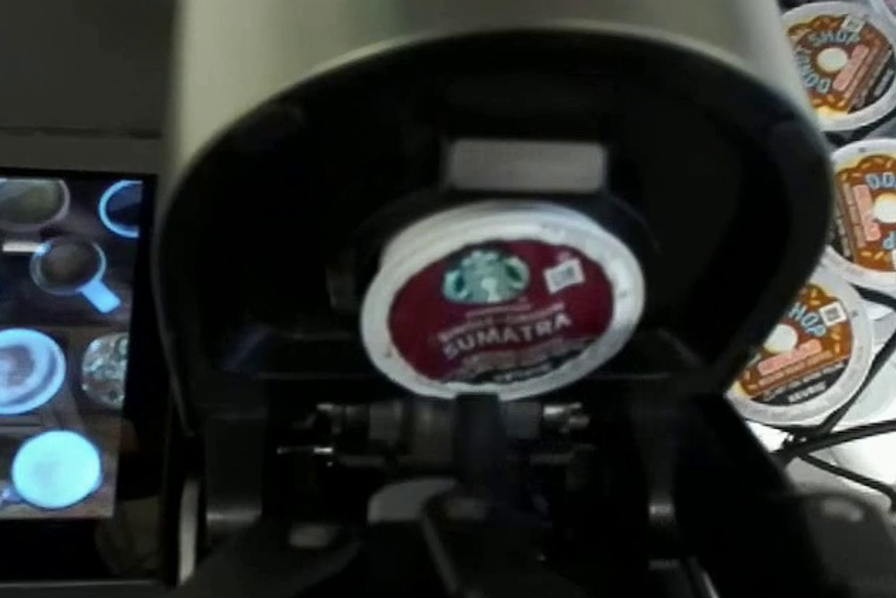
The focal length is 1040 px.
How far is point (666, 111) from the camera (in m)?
0.16
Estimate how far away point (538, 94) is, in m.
0.15
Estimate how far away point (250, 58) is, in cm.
15.7
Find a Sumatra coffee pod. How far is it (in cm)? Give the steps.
Position in the image: (503, 299)
Edge pixels: (364, 300), (642, 300)
Span in the image = 642 - 364 = 278 px
True span ~ 4.9 cm
Distance from the camera = focal length * true span / span in the image = 1040 * 4.9 / 278 = 18.3 cm
